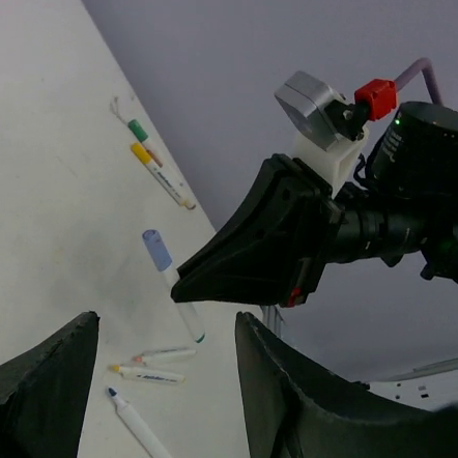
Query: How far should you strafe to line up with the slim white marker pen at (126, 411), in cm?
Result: Close to 5 centimetres to the left.
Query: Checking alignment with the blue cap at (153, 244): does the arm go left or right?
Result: Easy: left.
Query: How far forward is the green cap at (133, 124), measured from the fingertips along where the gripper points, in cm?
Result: 41 centimetres more.
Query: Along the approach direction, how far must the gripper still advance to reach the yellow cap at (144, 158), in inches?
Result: About 15 inches.
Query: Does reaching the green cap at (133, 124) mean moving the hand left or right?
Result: I'd say left.
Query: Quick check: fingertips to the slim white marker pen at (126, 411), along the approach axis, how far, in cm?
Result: About 4 centimetres.
